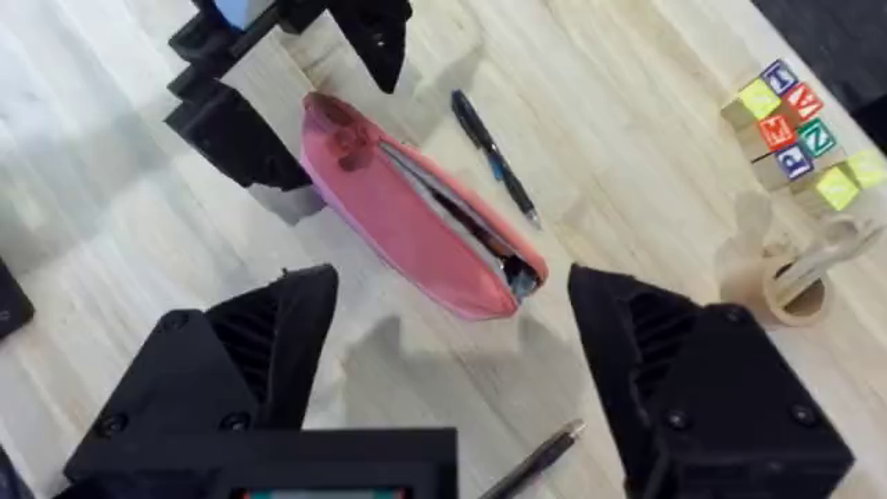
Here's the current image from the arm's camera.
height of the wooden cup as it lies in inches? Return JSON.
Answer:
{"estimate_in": 2.3}
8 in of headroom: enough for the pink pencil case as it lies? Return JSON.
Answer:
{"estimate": true}
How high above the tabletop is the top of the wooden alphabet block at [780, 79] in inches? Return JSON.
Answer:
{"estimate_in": 1.2}
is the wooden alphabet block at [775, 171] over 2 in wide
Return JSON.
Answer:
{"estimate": false}
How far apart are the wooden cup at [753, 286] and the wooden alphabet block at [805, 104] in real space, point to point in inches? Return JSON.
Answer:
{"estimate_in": 7.3}
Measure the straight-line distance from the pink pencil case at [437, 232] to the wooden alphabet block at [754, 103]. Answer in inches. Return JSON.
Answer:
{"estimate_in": 12.6}
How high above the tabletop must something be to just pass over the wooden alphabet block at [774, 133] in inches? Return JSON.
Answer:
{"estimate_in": 1.2}
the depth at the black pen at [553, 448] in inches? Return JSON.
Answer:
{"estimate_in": 16.3}
